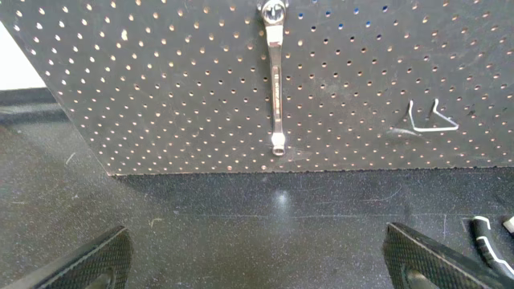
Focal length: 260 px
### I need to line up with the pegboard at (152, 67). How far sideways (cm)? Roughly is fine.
Left 13 cm.

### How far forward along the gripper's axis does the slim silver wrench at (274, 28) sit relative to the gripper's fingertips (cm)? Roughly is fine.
Approximately 20 cm.

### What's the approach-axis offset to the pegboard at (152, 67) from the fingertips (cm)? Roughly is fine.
Approximately 23 cm.

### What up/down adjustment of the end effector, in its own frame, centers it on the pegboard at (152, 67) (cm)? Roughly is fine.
Up 2 cm.

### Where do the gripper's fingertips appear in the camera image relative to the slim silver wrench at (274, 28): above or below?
Below.

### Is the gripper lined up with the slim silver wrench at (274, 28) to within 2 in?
No.

